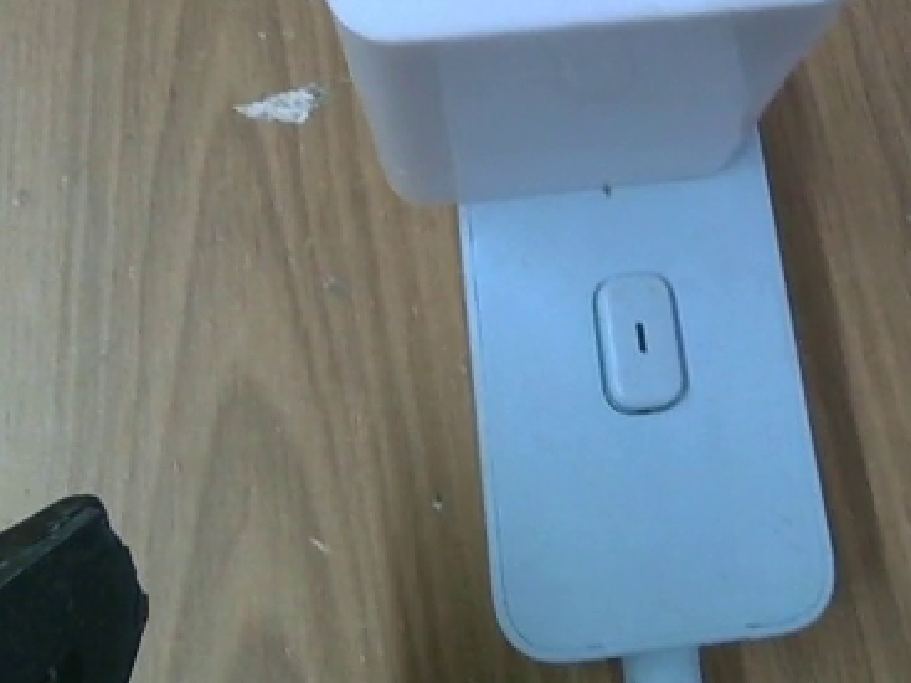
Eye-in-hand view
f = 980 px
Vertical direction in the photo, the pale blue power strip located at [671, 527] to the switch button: up.
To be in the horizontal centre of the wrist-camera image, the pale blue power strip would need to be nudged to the left.
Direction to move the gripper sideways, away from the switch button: left.
